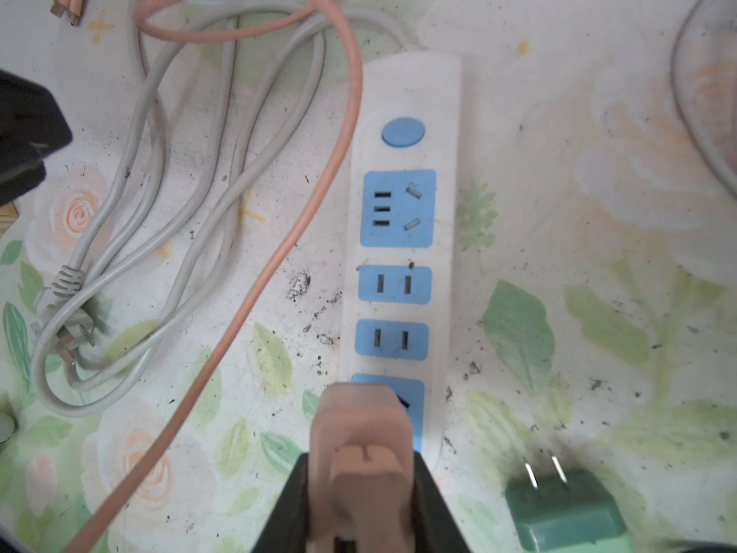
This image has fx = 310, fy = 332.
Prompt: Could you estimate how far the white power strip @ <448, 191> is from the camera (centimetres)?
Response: 14.3 cm

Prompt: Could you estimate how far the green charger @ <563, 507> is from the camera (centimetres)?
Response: 12.8 cm

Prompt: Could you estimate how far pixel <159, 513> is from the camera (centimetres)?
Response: 19.6 cm

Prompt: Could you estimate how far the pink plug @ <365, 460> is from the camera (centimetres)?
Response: 7.1 cm

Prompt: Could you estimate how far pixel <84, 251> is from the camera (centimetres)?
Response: 20.9 cm

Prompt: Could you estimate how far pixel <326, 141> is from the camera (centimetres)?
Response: 18.8 cm

